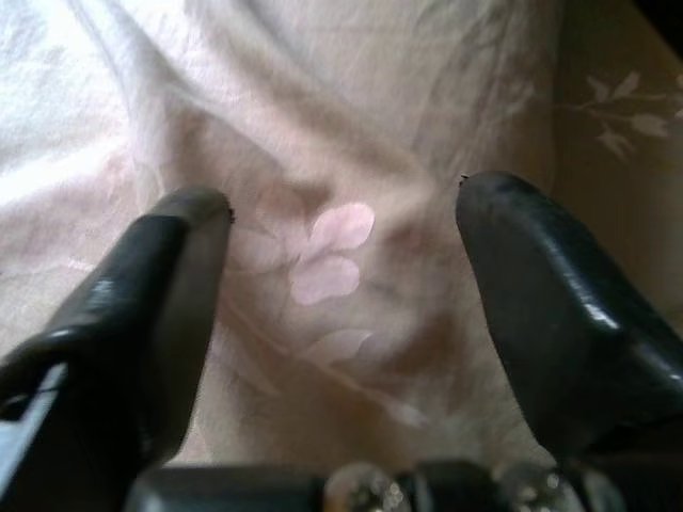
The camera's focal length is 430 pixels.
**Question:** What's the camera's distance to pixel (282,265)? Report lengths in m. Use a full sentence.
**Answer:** The photo places pixel (282,265) at a depth of 0.125 m.

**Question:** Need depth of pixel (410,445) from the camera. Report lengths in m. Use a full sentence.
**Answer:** The depth at pixel (410,445) is 0.112 m.

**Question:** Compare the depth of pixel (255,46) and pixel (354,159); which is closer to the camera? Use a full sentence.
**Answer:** In this photo, of pixel (255,46) and pixel (354,159), the one closer to the camera is pixel (354,159).

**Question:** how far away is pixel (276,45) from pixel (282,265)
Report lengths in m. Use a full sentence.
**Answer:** From pixel (282,265) to pixel (276,45) it is 0.095 m.

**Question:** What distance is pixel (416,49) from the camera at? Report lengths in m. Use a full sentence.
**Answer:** In camera coordinates, pixel (416,49) has a depth of 0.166 m.

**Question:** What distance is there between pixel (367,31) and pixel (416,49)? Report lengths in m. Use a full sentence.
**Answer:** In the real scene, pixel (367,31) and pixel (416,49) are separated by 0.022 m, point to point.

